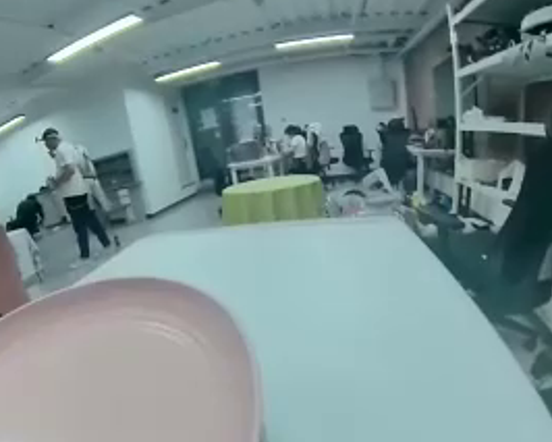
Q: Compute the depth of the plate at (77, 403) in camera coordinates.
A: 12.0 centimeters
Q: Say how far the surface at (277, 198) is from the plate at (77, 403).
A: 165.2 centimeters
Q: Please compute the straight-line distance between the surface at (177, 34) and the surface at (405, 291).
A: 558.8 centimeters
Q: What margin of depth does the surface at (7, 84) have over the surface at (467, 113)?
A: 119.6 centimeters
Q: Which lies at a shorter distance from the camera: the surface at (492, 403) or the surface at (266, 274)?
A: the surface at (492, 403)
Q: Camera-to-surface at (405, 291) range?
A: 36.4 centimeters
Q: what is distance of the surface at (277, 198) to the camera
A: 175.5 centimeters
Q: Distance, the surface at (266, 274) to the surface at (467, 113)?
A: 273.3 centimeters
